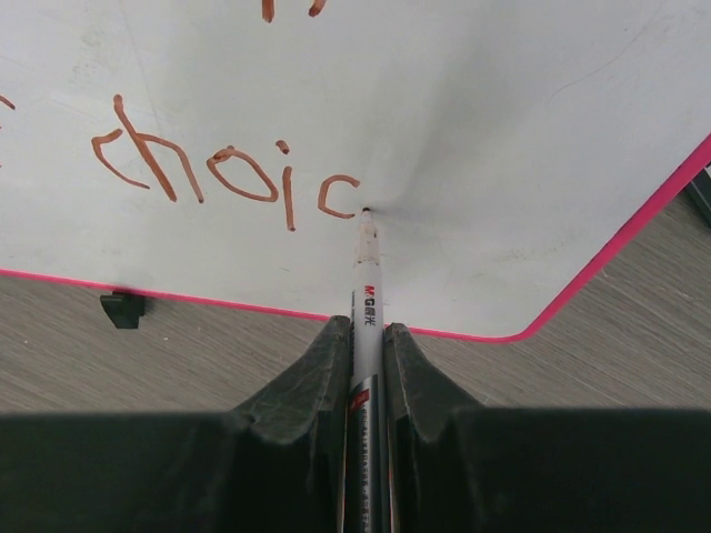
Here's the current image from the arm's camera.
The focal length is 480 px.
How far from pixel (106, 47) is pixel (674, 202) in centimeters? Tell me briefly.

Estimated: 31.4 cm.

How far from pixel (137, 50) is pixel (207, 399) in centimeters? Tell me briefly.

Estimated: 24.6 cm.

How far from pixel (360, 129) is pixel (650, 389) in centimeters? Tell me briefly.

Estimated: 28.9 cm.

